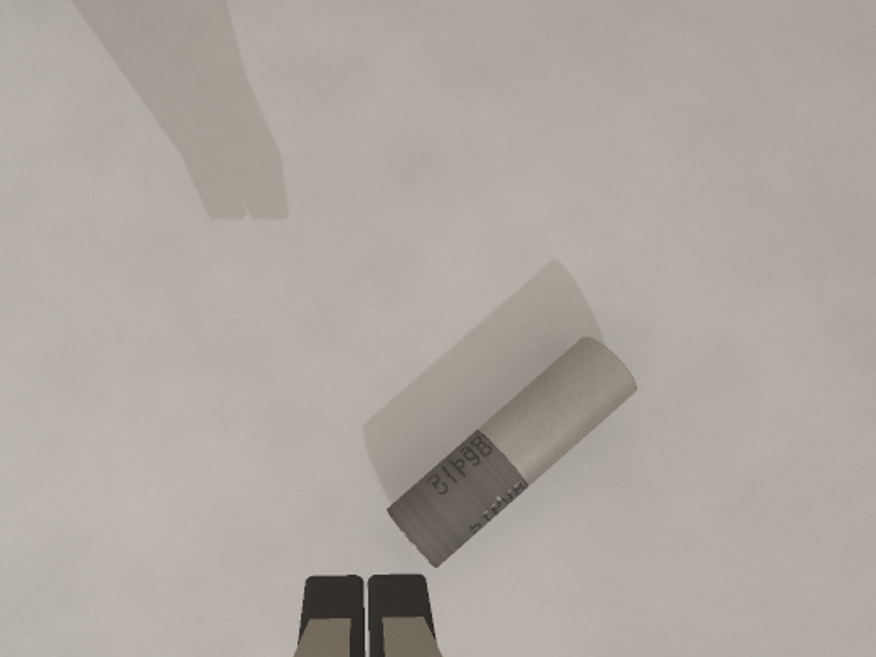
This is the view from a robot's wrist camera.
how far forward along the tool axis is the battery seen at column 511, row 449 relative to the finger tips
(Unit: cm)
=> Roughly 5.0 cm.
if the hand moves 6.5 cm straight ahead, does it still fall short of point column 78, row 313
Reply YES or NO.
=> YES.
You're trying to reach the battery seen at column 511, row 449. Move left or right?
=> Right.
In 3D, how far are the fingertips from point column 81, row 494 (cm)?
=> Roughly 9.9 cm.
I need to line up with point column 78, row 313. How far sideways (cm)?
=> Left by 7.6 cm.
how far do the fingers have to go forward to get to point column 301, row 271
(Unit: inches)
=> Roughly 3.3 in.
